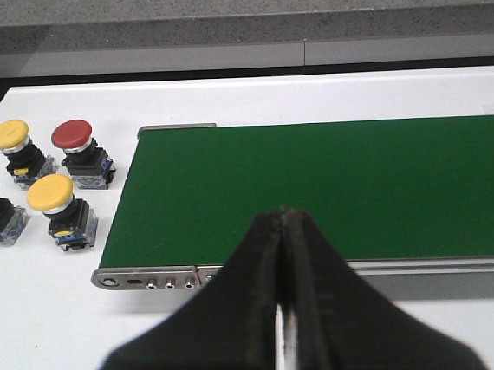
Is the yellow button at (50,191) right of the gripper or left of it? left
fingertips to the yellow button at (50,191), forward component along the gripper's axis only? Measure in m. 0.237
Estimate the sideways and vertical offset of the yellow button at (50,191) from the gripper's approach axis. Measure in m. 0.191 left; 0.096 down
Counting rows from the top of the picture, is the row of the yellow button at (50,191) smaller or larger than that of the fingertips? smaller
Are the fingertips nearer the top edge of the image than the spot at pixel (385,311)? yes
